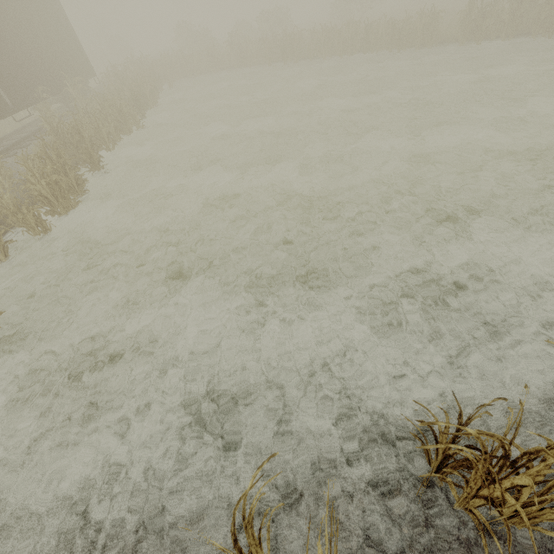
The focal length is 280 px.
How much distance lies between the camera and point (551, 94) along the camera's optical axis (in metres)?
9.45

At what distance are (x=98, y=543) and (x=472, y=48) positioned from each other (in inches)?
902

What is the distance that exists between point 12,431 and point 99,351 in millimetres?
1348

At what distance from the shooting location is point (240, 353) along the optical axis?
403cm

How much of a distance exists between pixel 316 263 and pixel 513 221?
3824 mm

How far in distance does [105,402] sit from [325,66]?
2203cm

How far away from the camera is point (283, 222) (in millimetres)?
6551

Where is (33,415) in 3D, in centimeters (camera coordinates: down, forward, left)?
(191, 383, 337)

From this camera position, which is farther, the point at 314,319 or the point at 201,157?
the point at 201,157

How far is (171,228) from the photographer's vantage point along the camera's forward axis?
707 centimetres

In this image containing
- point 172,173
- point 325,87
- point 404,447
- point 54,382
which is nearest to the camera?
point 404,447

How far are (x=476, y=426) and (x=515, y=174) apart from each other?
641cm

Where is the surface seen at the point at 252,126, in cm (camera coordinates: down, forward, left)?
(-660, 1216, 108)

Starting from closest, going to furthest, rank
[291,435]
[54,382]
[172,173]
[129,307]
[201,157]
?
[291,435] → [54,382] → [129,307] → [172,173] → [201,157]

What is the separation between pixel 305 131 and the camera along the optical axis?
10820mm

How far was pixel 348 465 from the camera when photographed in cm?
279

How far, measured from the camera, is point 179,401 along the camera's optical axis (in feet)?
11.9

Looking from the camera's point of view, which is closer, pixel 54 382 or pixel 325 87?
pixel 54 382

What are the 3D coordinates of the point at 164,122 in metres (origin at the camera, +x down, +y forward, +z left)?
(-8.30, 14.88, 6.07)

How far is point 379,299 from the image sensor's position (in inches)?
172

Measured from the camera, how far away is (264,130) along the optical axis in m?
11.6

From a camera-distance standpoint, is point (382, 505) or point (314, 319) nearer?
point (382, 505)
